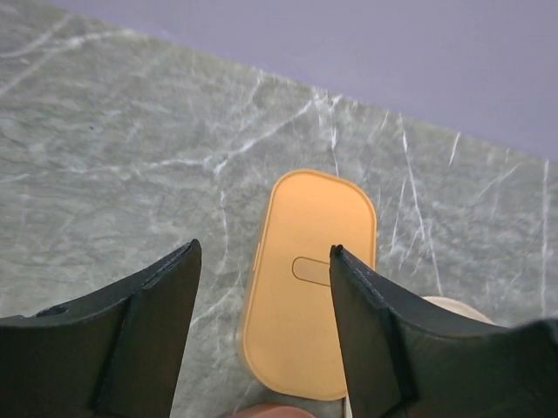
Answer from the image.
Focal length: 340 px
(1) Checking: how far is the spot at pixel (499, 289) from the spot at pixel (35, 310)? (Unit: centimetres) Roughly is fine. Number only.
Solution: 46
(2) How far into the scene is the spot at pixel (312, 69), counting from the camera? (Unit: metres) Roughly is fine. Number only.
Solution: 0.42
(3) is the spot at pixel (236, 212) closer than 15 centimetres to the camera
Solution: no
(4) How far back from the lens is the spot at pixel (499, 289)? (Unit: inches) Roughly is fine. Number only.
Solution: 15
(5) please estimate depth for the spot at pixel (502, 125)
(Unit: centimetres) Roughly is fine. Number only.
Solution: 46
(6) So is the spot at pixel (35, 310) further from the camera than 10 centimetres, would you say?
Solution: yes
